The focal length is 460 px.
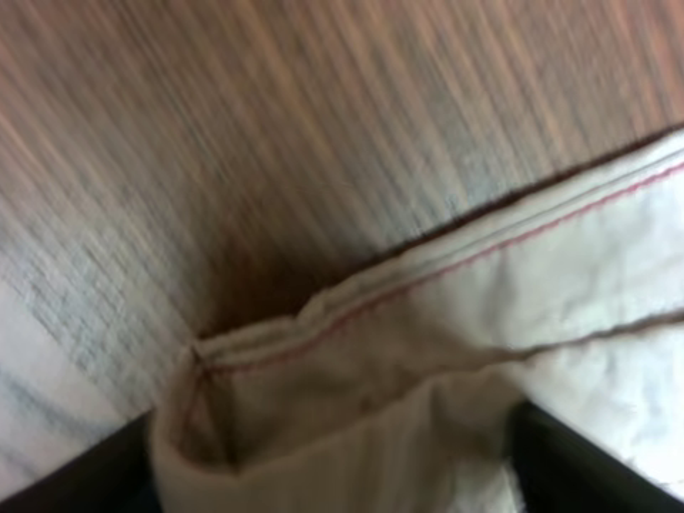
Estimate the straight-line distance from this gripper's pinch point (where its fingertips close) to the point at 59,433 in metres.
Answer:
0.060

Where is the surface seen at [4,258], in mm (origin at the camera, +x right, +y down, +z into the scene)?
(-62, 0, 86)

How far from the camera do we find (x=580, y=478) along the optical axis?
0.065 m

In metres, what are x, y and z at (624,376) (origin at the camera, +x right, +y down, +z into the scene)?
(0.061, 0.026, 0.097)

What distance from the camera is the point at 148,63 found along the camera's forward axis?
8.1 cm

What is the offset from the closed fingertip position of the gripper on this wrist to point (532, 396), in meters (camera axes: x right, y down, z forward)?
(0.038, -0.005, 0.000)

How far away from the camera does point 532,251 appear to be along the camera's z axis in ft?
0.309

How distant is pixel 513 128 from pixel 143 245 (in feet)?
0.247

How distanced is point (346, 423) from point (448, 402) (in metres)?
0.021

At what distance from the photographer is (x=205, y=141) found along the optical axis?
3.35 inches

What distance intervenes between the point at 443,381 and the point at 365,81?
0.060 meters

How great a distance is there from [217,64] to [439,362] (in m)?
0.071

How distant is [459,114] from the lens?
89 mm

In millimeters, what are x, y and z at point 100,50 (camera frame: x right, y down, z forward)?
(-41, -35, 80)

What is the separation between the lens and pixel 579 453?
2.71 inches

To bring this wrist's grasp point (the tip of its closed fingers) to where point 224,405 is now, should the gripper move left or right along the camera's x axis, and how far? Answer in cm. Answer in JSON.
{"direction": "left", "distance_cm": 2.5}

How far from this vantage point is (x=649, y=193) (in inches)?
3.72

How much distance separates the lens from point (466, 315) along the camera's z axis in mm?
94

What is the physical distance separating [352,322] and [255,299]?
0.78 inches

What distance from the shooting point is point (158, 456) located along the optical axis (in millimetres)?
79
